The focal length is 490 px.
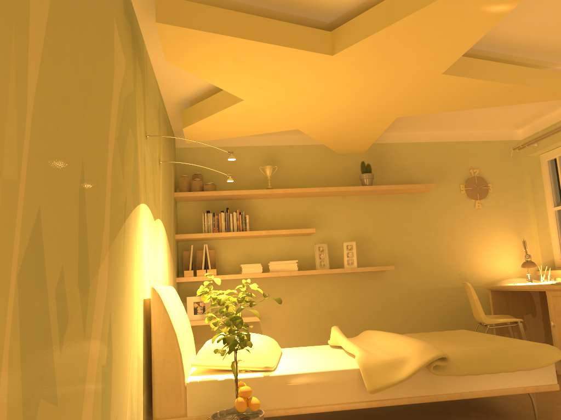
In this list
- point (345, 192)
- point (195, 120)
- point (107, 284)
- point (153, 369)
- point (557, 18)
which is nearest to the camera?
point (107, 284)

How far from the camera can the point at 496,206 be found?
527 cm

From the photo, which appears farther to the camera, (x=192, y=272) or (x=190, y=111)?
(x=192, y=272)

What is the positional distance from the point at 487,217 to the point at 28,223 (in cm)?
501

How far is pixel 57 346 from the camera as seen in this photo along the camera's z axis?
1237mm

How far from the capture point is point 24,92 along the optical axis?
109 cm

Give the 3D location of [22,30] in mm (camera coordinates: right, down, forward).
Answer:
(-579, -403, 1091)

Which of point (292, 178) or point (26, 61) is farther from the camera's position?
point (292, 178)

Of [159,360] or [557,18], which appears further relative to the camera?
[557,18]

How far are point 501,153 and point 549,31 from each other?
235 cm

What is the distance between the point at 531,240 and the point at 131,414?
4622 mm

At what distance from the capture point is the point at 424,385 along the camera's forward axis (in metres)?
2.69

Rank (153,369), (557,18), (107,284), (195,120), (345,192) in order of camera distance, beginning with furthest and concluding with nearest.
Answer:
(345,192)
(195,120)
(557,18)
(153,369)
(107,284)

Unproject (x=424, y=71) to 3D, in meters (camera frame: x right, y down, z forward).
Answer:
(0.92, -0.89, 3.11)

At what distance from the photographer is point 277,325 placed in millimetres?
4799

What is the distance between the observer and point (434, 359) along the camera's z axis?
258cm

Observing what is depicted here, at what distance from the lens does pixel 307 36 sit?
9.04 ft

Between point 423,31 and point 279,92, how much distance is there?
1058 millimetres

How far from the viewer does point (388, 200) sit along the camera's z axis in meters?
5.14

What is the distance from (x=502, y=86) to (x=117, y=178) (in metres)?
2.74

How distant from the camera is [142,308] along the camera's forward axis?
2.56 meters

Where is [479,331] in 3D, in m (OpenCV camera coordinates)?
(2.06, 1.26, 5.03)

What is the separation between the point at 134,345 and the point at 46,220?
1.26 m
